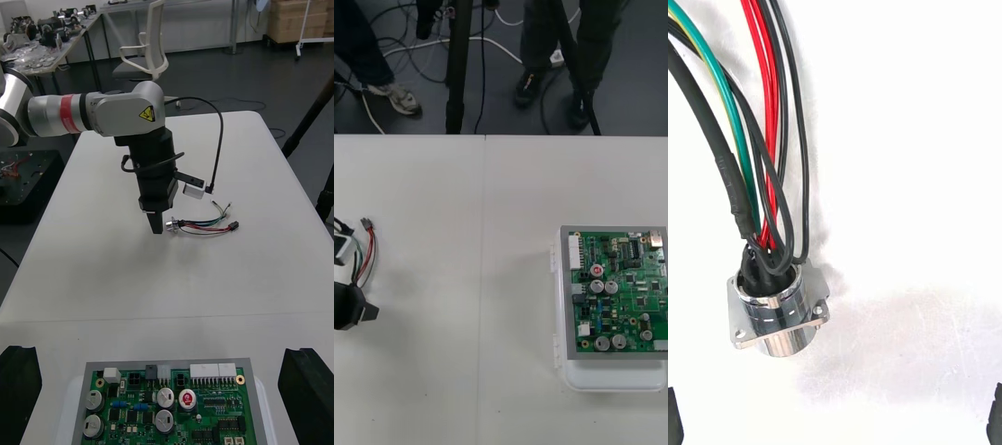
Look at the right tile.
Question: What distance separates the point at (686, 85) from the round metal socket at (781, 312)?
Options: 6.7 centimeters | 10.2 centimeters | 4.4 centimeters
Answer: 6.7 centimeters

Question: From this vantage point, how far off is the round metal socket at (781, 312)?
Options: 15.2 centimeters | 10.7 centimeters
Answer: 10.7 centimeters

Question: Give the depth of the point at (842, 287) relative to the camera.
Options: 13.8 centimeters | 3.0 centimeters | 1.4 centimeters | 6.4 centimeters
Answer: 13.8 centimeters

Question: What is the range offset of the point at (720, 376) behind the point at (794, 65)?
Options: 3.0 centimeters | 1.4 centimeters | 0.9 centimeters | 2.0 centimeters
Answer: 3.0 centimeters

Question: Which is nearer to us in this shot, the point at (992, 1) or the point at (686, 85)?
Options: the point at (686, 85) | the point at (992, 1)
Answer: the point at (686, 85)

